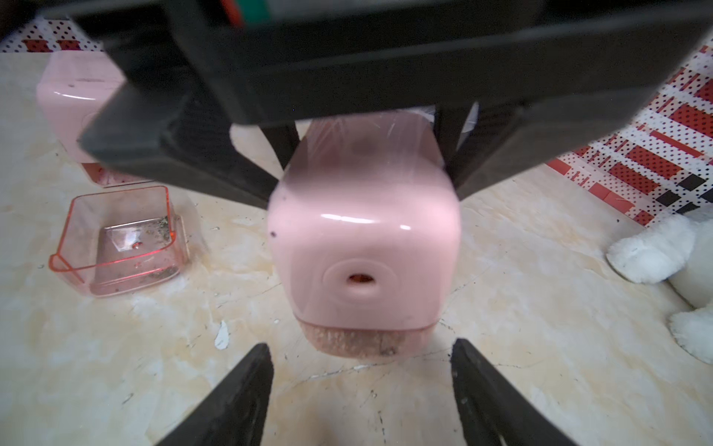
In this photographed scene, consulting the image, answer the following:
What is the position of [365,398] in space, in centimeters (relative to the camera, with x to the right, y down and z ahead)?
(0.4, 10.4, 15.6)

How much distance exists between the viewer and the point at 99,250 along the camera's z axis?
0.172 metres

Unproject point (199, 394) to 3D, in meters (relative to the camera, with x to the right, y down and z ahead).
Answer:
(-0.088, 0.090, 0.138)

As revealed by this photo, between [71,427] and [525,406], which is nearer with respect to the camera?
[525,406]

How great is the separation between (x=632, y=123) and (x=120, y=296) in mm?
697

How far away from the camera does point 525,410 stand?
63 mm

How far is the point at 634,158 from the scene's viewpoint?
0.436 metres

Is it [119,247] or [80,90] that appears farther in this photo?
[119,247]

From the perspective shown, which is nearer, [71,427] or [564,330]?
[71,427]

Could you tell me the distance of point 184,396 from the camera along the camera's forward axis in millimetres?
136

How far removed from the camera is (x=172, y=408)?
0.132 meters

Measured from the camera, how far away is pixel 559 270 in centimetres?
28.4

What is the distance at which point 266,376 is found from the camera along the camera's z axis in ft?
0.300

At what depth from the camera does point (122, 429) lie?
4.82 inches

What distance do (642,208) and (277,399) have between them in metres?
0.648

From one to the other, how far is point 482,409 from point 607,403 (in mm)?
214

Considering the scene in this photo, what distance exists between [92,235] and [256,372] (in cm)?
18.7
